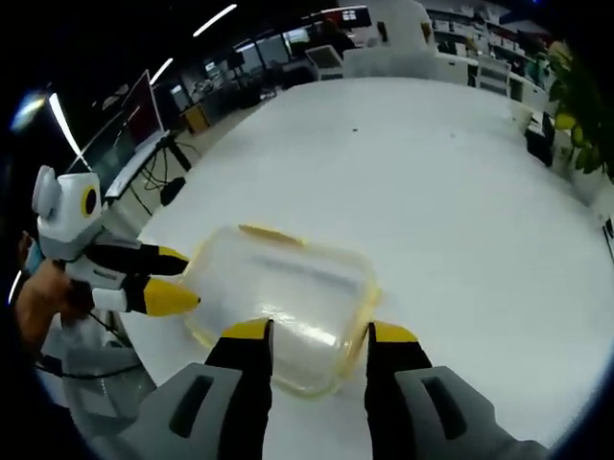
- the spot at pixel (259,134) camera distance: 0.517m
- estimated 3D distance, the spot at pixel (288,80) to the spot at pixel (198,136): 2.277m
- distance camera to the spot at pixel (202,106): 3.438m
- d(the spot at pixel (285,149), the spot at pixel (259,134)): 0.174m
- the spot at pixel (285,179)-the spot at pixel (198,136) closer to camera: The spot at pixel (285,179)
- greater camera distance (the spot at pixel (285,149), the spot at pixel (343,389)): The spot at pixel (285,149)
